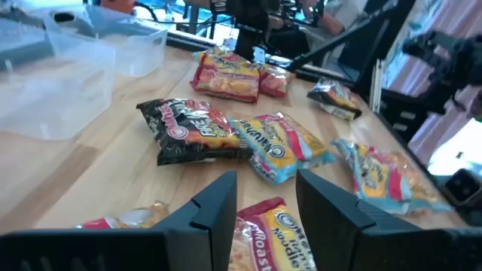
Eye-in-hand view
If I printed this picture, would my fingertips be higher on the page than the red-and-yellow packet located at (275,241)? yes
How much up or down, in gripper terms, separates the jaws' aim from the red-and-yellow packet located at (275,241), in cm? 9.8 down
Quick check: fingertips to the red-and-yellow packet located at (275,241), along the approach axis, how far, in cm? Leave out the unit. 6.8
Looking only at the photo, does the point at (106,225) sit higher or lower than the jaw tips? lower
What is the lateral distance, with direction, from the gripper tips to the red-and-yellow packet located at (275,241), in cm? 1.7 to the right
